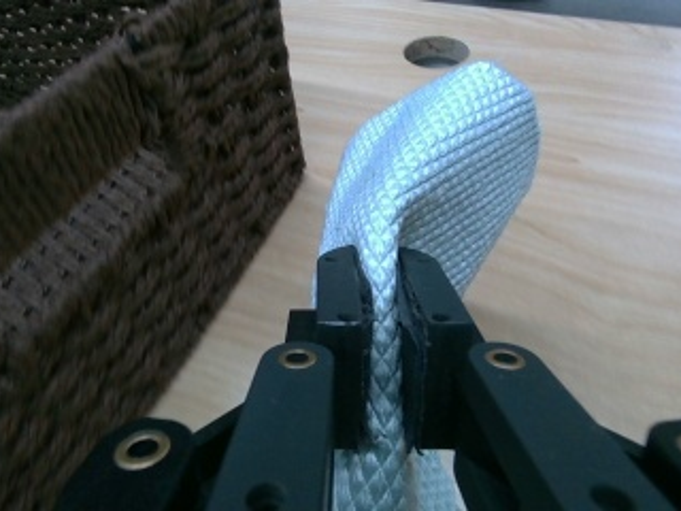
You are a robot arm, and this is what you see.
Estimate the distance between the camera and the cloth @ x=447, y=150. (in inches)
about 4.4 inches
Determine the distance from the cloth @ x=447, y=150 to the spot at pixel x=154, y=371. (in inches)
about 5.7 inches
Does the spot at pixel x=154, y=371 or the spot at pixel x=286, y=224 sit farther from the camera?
the spot at pixel x=286, y=224
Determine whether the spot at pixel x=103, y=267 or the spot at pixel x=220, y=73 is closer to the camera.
the spot at pixel x=103, y=267
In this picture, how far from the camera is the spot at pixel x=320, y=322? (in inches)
about 3.0 inches
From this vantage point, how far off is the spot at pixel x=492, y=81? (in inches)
about 5.0 inches
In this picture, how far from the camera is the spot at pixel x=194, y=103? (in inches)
about 6.6 inches
